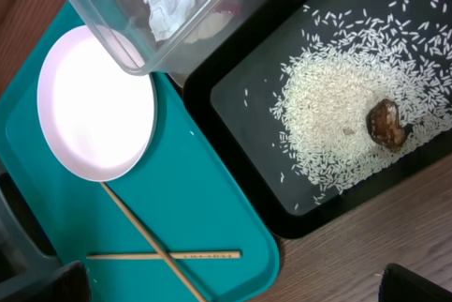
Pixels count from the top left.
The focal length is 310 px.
The white plate @ (95, 99) is at a depth of 39 cm.
The lateral offset of the black tray @ (290, 225) from the gripper fingertips is 6 cm to the right.
In this image, the white plate @ (95, 99) sits on the gripper's left.
Looking through the camera, the black tray @ (290, 225) is about 31 cm away.
